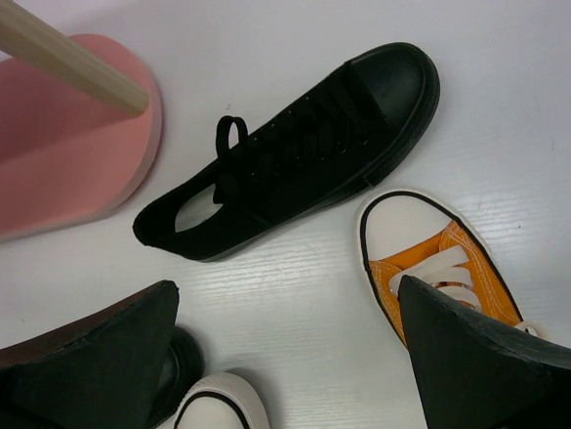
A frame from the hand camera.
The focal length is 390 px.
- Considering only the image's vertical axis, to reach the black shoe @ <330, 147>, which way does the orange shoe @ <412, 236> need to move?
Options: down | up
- up
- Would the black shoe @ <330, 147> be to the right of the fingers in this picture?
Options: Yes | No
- Yes
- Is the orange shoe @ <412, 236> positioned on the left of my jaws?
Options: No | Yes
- No
